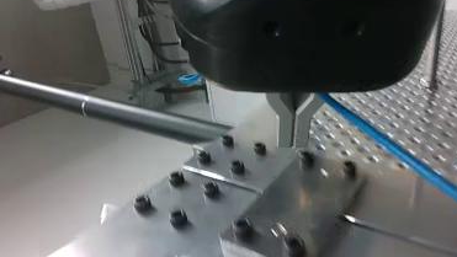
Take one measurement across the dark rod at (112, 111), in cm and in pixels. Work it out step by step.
True size ≈ 2.5 cm
Opposite edges: (110, 121), (115, 102)
Apparent size = √((115 − 110)² + (121 − 102)²) = 20 px
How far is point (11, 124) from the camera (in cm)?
214.8
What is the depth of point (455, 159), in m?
0.261
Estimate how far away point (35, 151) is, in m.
1.818
